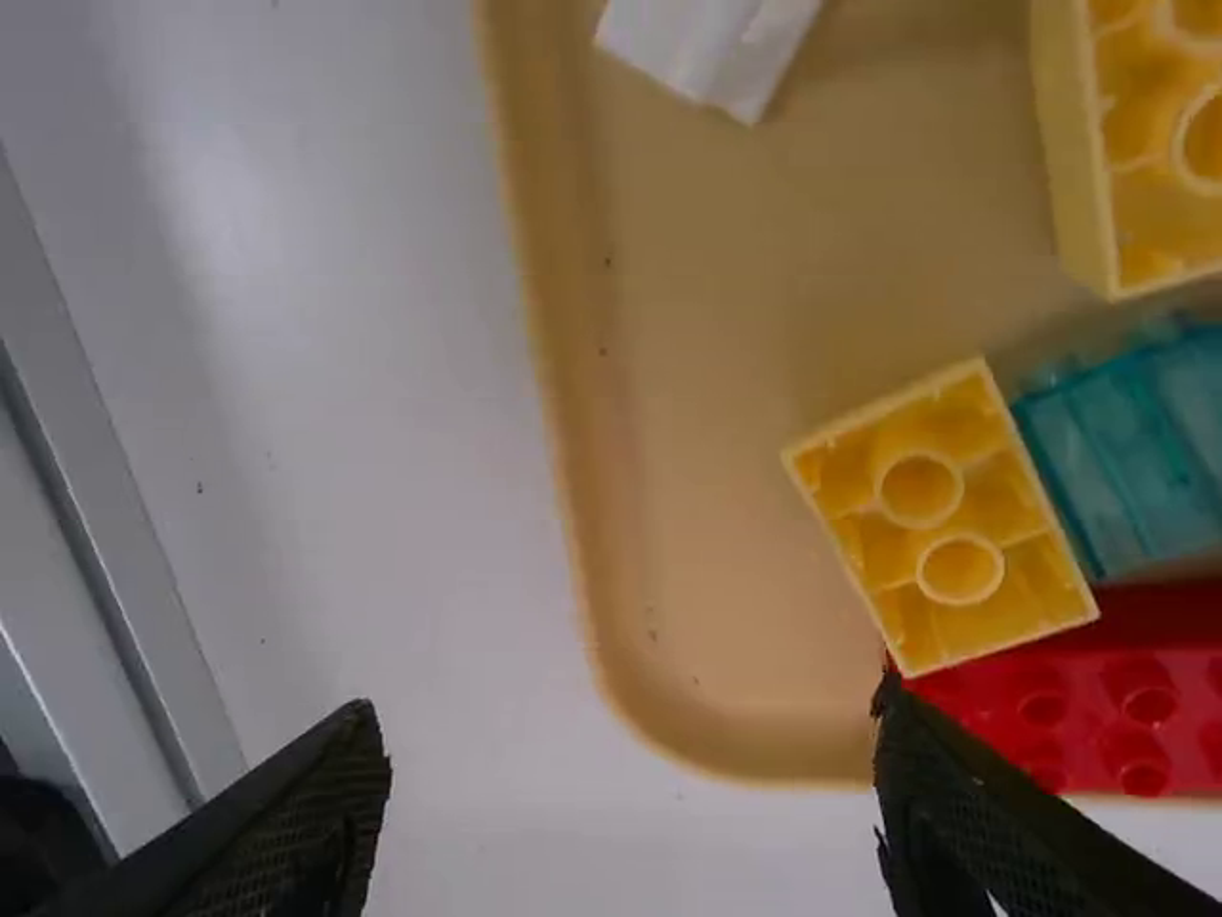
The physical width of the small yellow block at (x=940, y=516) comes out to 3.2 cm.
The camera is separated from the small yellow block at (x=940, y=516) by 11.6 cm.
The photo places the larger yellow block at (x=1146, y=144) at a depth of 9.2 cm.
